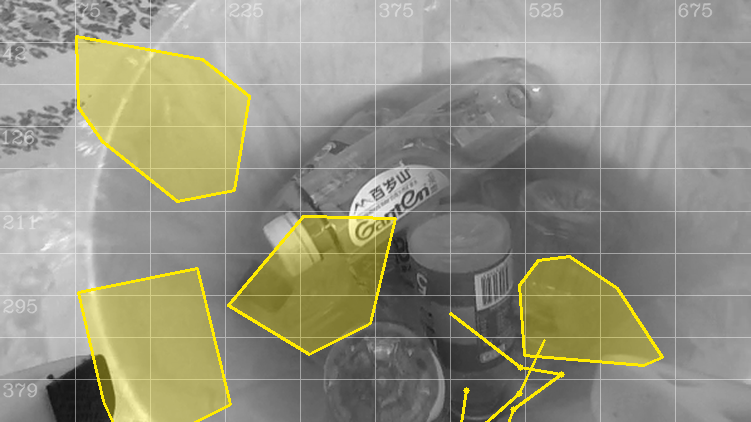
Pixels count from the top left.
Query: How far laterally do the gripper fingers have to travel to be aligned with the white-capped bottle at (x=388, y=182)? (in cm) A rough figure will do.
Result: From here, 2 centimetres right.
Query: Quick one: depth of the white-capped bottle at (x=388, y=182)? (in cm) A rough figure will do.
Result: The depth is 26 centimetres.
